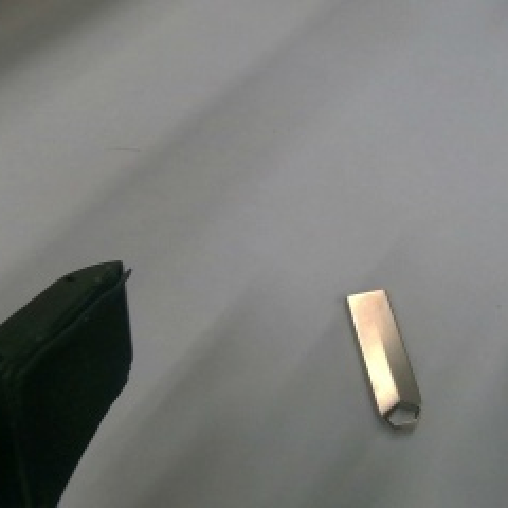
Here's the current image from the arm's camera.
Grasp planning: width of the metal strip (cm)?
1.2 cm.
how long the metal strip in real life
A: 35.3 cm
B: 16.8 cm
C: 8.0 cm
D: 3.8 cm
D
Depth estimate for the metal strip, please.
A: 8.7 cm
B: 12.9 cm
C: 5.8 cm
D: 19.2 cm
B
